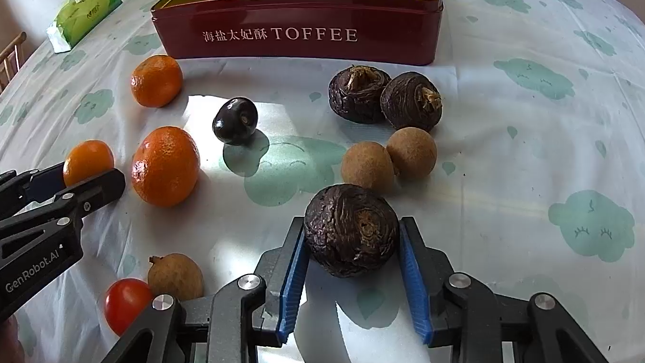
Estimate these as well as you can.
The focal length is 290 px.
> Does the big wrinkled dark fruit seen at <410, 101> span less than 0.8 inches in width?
no
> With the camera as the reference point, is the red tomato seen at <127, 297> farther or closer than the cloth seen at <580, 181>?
closer
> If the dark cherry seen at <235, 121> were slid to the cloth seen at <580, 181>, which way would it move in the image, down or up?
down
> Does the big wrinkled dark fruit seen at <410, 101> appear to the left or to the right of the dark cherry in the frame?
right
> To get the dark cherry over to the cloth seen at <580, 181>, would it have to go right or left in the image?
right
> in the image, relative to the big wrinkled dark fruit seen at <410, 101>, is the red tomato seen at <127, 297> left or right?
left
